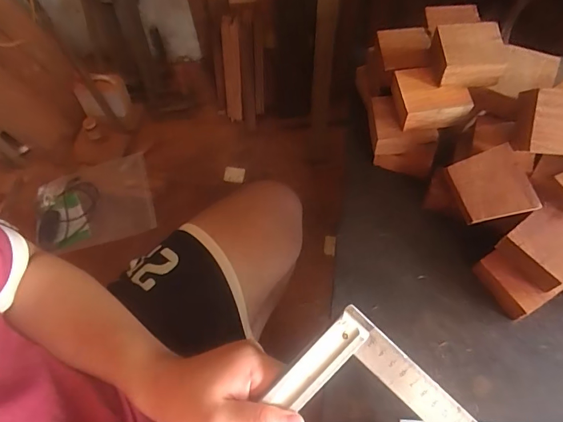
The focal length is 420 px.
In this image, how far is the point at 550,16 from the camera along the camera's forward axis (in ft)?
3.627

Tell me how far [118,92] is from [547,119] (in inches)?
56.82

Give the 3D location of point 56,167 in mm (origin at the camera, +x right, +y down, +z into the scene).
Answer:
(-863, -167, 1606)

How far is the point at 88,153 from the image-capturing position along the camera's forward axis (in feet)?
5.133

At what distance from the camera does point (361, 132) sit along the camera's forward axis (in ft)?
4.463

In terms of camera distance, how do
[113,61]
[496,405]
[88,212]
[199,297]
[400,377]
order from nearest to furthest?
1. [400,377]
2. [496,405]
3. [199,297]
4. [88,212]
5. [113,61]

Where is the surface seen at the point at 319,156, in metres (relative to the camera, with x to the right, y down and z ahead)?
(0.129, -0.185, 1.423)

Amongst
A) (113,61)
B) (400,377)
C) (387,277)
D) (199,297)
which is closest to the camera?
(400,377)

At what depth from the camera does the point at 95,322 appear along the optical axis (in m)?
0.373

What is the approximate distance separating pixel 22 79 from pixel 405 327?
65.39 inches

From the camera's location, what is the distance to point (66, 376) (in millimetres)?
367

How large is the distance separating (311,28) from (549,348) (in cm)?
124.1

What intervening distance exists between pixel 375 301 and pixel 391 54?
24.5cm

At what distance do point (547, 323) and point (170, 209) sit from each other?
1250mm

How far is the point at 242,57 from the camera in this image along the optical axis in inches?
58.22

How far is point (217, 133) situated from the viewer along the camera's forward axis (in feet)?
5.165

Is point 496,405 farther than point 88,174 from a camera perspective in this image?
No

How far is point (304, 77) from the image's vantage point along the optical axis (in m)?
1.455

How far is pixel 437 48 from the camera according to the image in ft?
1.318

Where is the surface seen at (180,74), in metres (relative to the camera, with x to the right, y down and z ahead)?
(-0.392, -0.531, 1.629)

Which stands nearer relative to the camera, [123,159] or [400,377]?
[400,377]

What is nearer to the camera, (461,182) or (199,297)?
(461,182)

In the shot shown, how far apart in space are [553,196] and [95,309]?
42.1cm
